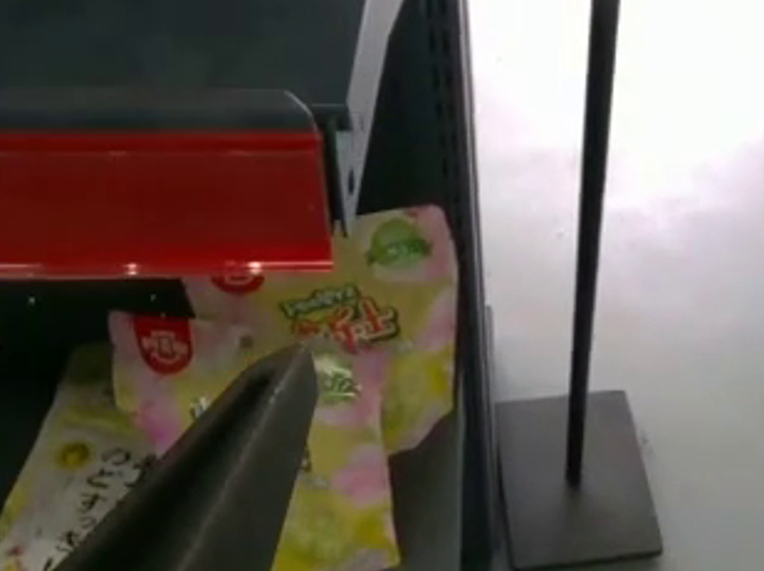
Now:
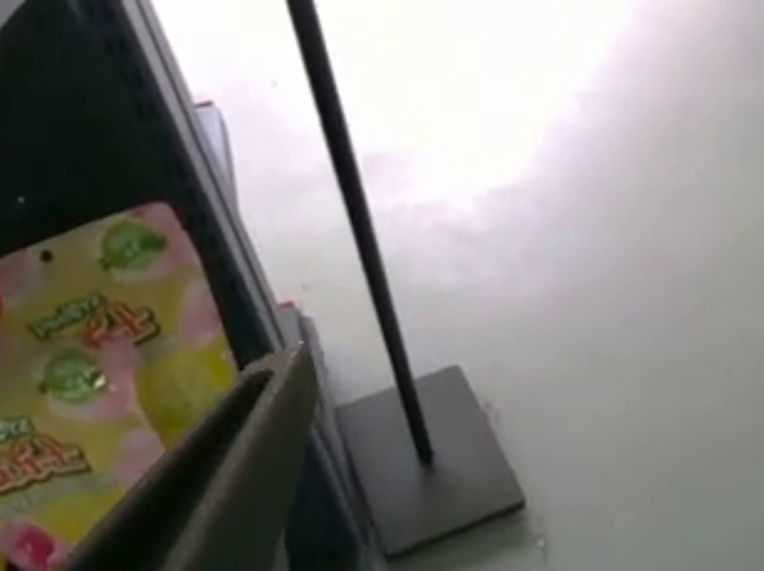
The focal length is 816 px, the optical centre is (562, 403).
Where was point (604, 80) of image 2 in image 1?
out of view
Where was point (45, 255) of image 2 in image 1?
hidden
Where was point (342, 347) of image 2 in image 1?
[513, 342]
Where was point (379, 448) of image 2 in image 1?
[531, 457]
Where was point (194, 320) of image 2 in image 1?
[432, 328]
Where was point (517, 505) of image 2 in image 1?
[655, 551]
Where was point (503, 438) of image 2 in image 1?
[653, 476]
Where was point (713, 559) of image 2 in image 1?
out of view
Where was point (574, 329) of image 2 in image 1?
[749, 380]
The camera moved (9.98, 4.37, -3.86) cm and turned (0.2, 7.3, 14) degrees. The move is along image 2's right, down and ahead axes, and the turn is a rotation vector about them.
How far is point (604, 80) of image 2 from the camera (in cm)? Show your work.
In image 1: out of view, so can't triangulate
Estimated depth ≈ 185.5 cm
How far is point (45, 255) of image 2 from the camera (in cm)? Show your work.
In image 1: hidden, so can't triangulate
Estimated depth ≈ 53.8 cm
